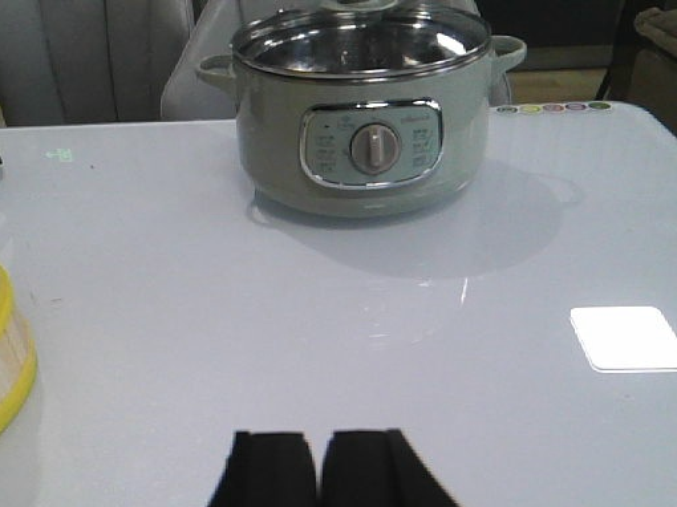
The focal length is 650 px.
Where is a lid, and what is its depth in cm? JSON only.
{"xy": [453, 43], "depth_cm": 58.1}
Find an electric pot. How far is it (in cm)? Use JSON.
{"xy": [361, 96], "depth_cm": 52.3}
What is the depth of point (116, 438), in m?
0.411
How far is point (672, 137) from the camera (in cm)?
73.5
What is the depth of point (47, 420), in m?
0.428
